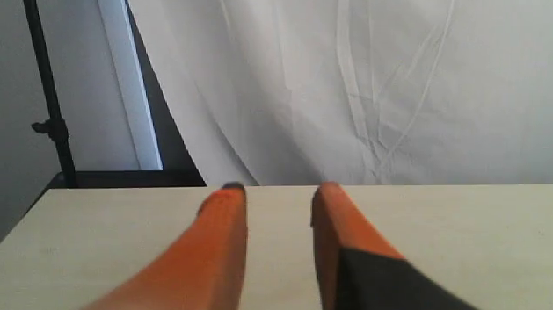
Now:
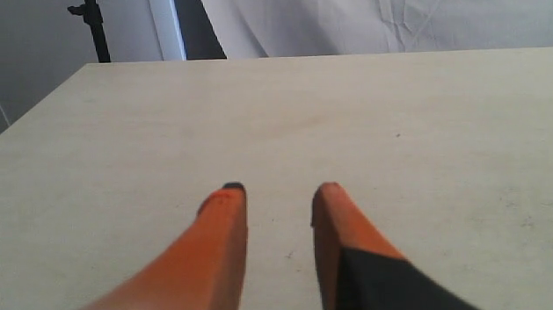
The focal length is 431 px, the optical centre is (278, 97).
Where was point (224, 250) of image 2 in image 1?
on the gripper
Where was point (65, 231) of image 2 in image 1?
out of view
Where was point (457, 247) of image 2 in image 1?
out of view
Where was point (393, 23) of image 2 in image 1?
[368, 140]
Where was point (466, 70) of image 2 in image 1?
[442, 217]
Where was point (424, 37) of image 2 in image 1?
[399, 153]
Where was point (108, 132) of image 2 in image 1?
[64, 307]
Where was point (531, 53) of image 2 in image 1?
[505, 193]
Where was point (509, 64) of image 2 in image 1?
[484, 209]
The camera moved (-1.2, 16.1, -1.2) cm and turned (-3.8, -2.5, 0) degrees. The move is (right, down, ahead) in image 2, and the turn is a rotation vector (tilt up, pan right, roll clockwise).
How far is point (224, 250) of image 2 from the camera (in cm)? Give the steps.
Match in image 1: it moves with the camera, so can't triangulate
Depth ~ 8.3 cm
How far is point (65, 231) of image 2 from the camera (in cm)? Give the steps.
Match in image 1: out of view, so can't triangulate
Depth ~ 38.6 cm
